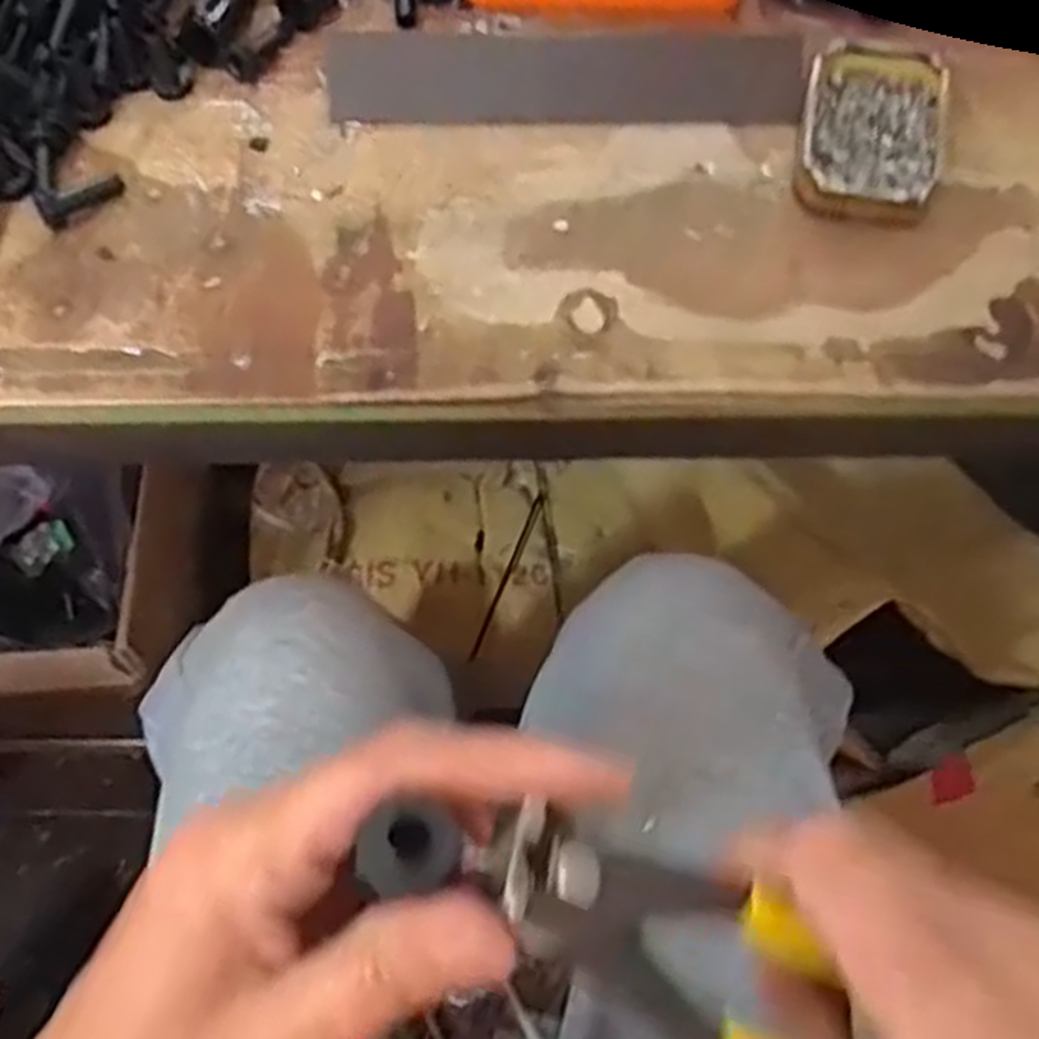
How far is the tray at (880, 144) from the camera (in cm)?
48.5
